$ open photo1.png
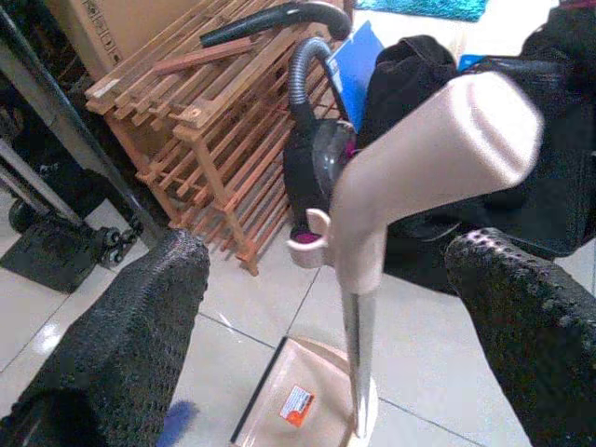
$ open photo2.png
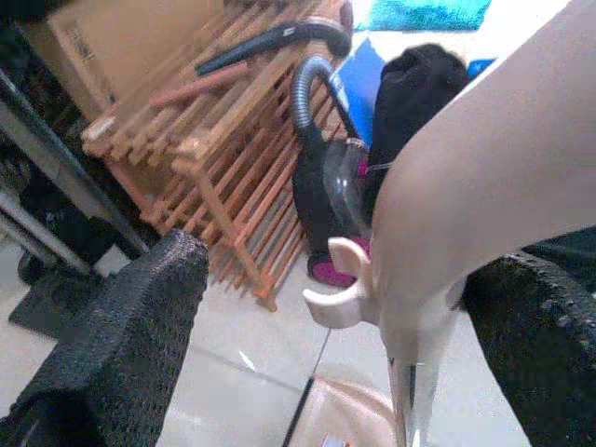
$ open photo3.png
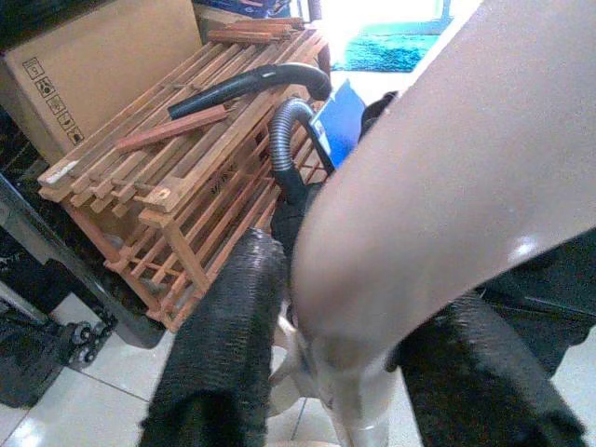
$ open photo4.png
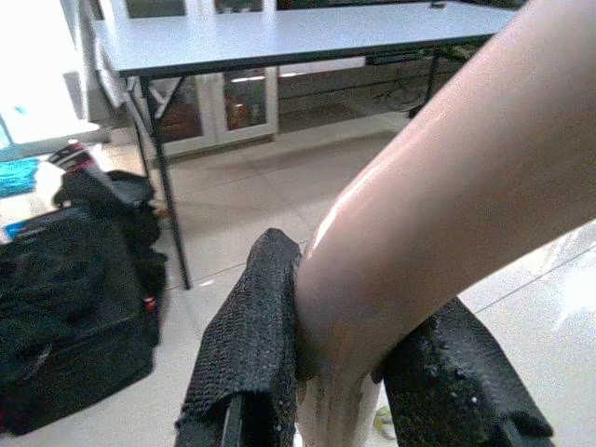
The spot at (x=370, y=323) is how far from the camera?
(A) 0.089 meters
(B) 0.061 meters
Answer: B
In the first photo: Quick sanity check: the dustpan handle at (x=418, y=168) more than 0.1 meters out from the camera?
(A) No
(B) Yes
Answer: A
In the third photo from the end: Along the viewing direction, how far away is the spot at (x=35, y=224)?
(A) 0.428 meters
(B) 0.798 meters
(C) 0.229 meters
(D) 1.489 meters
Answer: B
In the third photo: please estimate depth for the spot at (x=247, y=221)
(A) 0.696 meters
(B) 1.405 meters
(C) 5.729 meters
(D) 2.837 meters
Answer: A
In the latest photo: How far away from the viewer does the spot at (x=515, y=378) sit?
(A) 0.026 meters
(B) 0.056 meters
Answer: B
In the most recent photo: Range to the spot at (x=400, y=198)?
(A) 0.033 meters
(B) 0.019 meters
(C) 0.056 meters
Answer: C
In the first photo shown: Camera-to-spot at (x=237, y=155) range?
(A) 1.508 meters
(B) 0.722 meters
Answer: B
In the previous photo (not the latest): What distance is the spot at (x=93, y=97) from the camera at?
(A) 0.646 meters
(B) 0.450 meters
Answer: A
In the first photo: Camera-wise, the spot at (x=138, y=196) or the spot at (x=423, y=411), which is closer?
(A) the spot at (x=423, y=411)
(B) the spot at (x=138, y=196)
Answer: A
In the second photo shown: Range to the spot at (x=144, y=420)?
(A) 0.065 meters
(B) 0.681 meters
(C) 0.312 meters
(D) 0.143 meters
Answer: A
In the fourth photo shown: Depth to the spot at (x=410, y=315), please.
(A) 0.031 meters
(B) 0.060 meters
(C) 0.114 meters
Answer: B
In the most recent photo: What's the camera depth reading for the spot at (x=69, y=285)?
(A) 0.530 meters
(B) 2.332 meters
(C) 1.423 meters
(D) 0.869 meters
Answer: D
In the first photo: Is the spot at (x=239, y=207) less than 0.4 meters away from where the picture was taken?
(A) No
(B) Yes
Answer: A
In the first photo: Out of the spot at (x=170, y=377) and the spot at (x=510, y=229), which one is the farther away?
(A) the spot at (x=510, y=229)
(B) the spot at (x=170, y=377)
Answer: A
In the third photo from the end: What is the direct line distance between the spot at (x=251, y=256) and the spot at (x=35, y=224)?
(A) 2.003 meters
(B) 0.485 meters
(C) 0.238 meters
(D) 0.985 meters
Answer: B
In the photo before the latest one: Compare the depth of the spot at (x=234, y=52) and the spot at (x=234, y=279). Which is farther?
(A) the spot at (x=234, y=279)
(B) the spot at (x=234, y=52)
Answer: B
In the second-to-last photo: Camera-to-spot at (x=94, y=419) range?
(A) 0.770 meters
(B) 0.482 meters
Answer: A
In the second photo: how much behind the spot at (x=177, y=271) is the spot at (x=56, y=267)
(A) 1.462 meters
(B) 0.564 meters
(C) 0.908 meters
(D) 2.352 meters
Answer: C
